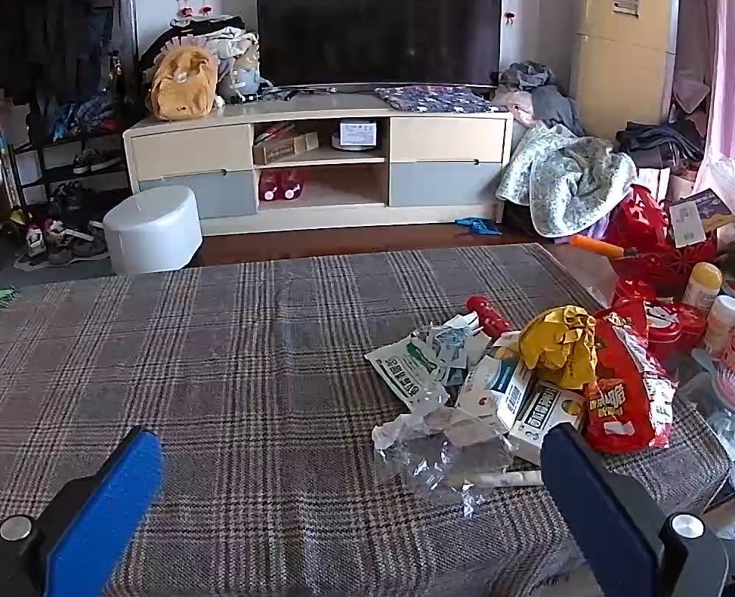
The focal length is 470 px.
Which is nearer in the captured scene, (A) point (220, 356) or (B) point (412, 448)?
(B) point (412, 448)

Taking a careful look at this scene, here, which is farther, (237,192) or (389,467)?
(237,192)

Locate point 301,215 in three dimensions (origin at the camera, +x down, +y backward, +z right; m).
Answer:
(-0.322, -1.780, -0.257)

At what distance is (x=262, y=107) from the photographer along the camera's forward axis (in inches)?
66.30

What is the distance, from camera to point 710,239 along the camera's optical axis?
57.5cm

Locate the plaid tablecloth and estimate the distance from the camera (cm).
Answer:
(203, 387), 50.4 cm

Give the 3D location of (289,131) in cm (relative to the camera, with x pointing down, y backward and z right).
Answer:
(-65.3, -171.9, -30.1)

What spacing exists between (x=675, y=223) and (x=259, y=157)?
1.429 meters

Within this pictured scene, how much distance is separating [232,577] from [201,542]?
0.044 metres

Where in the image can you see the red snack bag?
(630, 394)

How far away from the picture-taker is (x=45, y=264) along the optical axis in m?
1.578

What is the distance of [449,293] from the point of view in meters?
0.676

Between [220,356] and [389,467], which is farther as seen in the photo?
[220,356]

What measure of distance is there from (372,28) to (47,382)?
1.861 meters

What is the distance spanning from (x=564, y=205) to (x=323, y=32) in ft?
4.047

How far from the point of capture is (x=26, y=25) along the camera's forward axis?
48.28 inches

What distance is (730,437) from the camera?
1.383 ft

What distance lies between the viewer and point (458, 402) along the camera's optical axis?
1.416ft

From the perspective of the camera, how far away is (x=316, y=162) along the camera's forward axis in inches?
67.12
